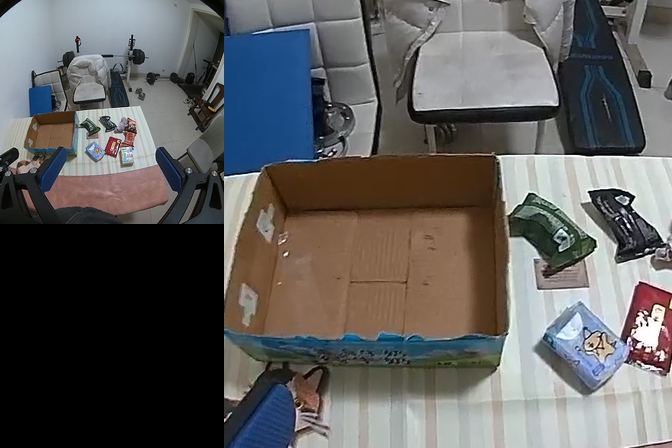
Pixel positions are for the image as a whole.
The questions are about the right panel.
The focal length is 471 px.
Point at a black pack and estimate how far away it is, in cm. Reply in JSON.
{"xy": [623, 225], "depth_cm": 66.3}
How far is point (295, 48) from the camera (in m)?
1.005
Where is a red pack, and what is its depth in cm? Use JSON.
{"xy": [653, 326], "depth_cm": 59.4}
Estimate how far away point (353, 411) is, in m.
0.531
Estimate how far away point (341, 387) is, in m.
0.546
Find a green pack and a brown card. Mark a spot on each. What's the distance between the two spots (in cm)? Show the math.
Green pack: at (551, 234), depth ≈ 64.8 cm
Brown card: at (563, 278), depth ≈ 63.5 cm
Offset in the image plane ≈ 6.1 cm
Depth offset = 64.8 − 63.5 = 1.3 cm
Distance = √(offset in the image plane² + depth offset²) = √(6.1² + 1.3²) = 6.2 cm
